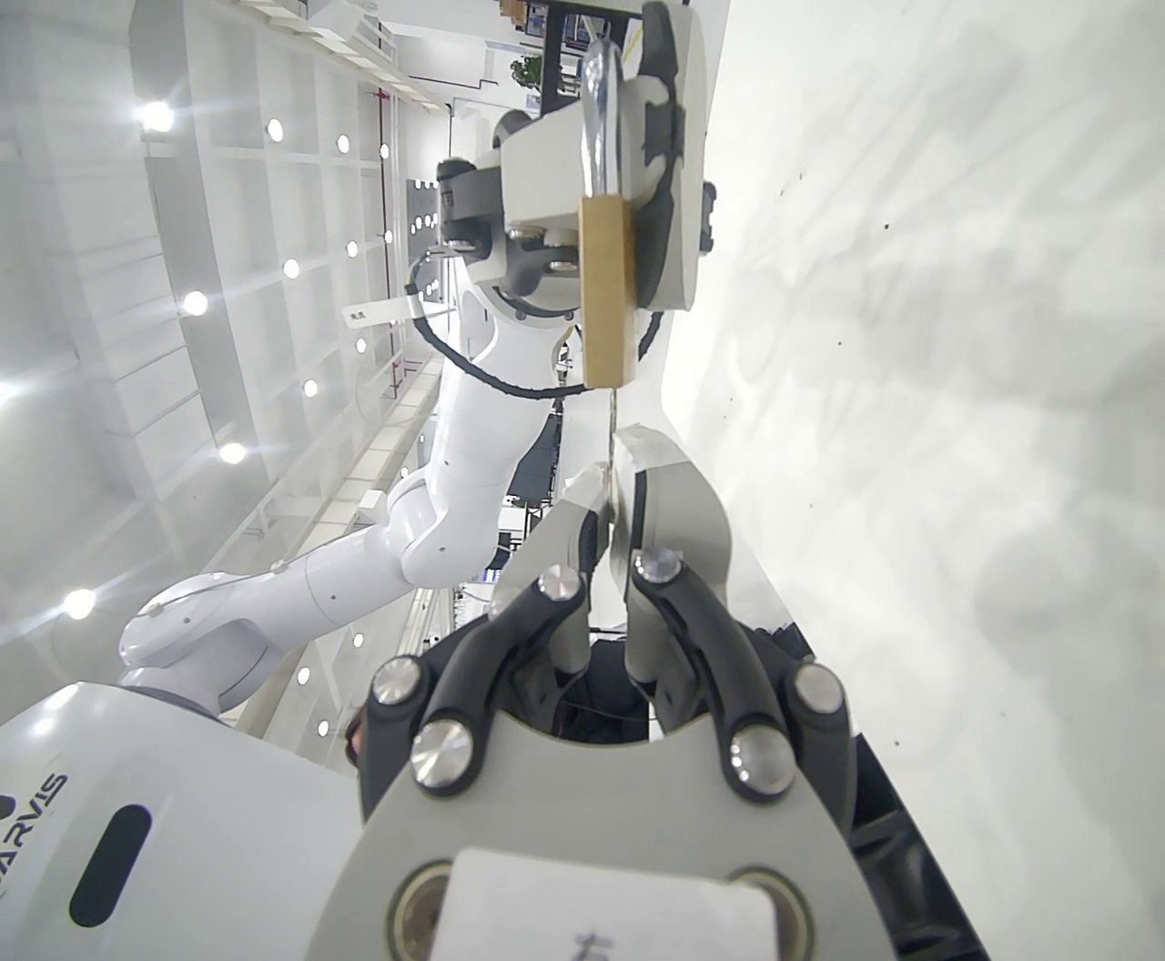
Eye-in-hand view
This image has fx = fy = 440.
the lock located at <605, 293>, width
approx. 0.4 inches
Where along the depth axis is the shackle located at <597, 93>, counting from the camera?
approx. 3.0 inches
